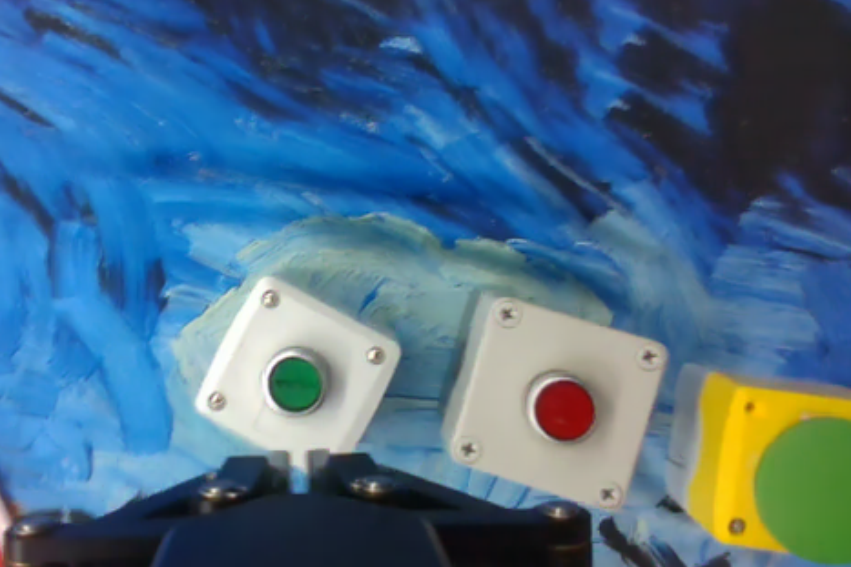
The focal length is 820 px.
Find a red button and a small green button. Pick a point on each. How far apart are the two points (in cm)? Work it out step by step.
Red button: pixel (565, 407), depth: about 32.5 cm
Small green button: pixel (294, 376), depth: about 34.2 cm
Offset in the image plane: about 10.8 cm
Depth offset = 34.2 - 32.5 = 1.7 cm
Distance = sqrt(offset in the image plane^2 + depth offset^2) = sqrt(10.8^2 + 1.7^2) = 10.9 cm
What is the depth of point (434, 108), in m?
0.419
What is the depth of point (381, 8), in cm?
42.1
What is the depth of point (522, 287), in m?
0.416
